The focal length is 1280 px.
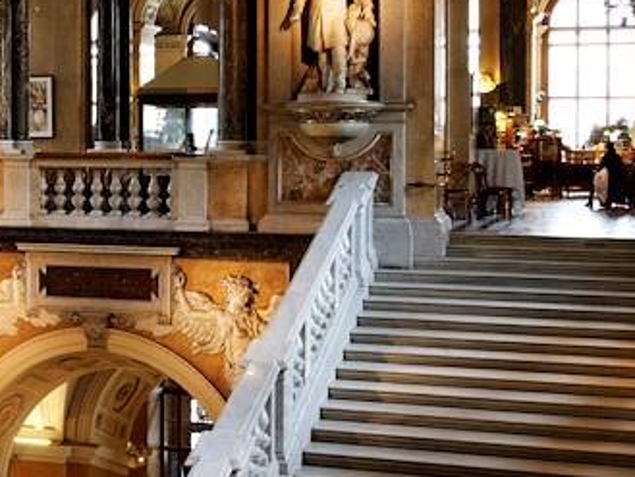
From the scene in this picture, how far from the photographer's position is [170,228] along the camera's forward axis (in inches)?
474

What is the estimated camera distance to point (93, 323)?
1237 cm

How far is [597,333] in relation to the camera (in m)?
10.2

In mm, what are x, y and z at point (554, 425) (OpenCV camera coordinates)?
(1548, 1232, 8985)

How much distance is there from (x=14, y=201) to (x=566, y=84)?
1693cm

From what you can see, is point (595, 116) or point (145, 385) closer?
point (145, 385)

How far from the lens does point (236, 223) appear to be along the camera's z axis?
1206 centimetres

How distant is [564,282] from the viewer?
11.0 metres

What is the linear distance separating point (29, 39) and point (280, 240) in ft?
20.6

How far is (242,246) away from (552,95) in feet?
53.7

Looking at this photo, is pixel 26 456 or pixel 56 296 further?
pixel 26 456

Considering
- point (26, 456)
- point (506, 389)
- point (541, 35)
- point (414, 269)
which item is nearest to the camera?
point (506, 389)

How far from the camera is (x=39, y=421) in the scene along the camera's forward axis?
16297 mm

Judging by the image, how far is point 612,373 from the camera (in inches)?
381

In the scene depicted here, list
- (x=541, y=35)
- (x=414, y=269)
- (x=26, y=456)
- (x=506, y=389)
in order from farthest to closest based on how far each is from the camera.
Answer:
(x=541, y=35) → (x=26, y=456) → (x=414, y=269) → (x=506, y=389)

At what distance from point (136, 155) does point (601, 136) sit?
1538 cm

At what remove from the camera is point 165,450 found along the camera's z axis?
2394cm

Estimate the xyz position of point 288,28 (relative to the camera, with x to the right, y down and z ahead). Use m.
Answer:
(-0.27, -1.99, 12.16)

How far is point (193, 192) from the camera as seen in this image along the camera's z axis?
1202 cm

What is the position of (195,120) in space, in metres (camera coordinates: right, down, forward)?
(-2.61, -2.54, 27.56)

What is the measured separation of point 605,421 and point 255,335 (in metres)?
3.88

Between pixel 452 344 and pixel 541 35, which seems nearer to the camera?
pixel 452 344

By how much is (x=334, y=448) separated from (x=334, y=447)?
40mm
